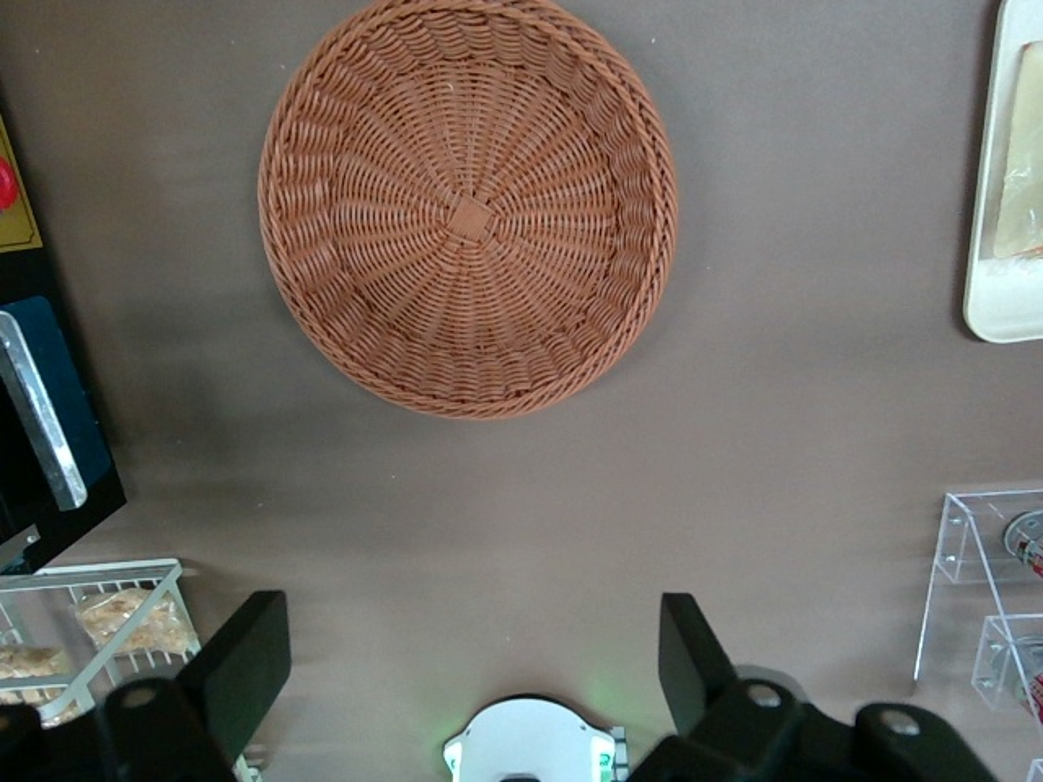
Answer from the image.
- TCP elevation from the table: 374mm.
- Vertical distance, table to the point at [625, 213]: 21mm.
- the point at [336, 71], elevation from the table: 44mm.
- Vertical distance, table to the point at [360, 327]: 28mm.
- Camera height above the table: 505mm.
